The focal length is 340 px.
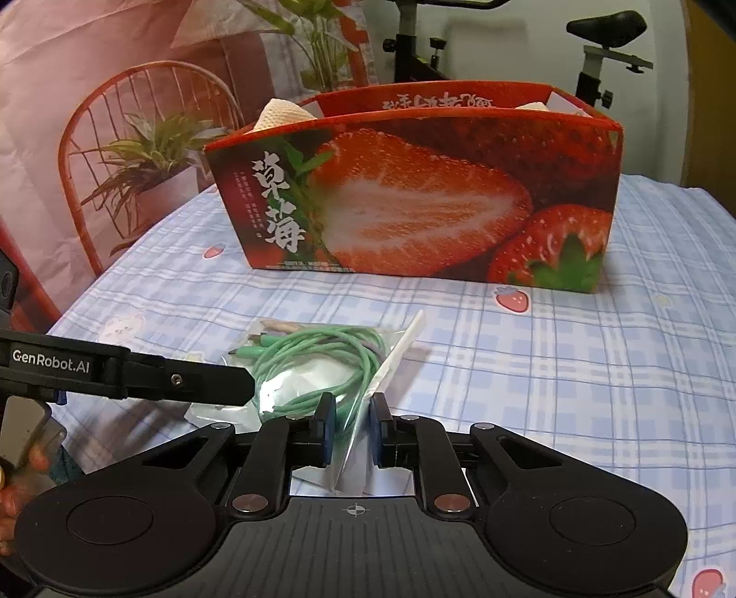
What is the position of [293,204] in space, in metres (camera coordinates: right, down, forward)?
(-0.046, -0.091, 0.252)

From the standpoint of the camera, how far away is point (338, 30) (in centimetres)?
69.8

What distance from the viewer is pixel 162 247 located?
1.424 feet

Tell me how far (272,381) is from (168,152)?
0.607 metres

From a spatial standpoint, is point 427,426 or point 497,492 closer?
point 497,492

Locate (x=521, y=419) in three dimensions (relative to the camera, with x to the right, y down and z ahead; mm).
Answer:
(88, 51, 158)

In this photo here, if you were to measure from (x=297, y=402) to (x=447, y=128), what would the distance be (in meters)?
0.174

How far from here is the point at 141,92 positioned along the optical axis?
1.456 feet

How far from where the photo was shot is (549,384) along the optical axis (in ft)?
0.551

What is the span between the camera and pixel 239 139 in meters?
0.223

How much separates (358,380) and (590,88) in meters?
0.990

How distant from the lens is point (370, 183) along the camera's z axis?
218mm

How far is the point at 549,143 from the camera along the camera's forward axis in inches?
6.10

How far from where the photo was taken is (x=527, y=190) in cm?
18.1

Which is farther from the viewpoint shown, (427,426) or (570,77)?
(570,77)

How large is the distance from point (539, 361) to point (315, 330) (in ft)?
0.435

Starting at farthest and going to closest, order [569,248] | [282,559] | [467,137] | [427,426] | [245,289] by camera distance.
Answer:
1. [245,289]
2. [569,248]
3. [467,137]
4. [427,426]
5. [282,559]

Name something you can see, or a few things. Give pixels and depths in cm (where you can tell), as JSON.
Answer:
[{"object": "exercise bike", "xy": [598, 36]}, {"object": "red wire chair", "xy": [71, 184]}, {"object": "red strawberry box", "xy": [414, 207], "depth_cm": 22.0}, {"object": "potted plant", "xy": [152, 161], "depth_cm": 52.7}]
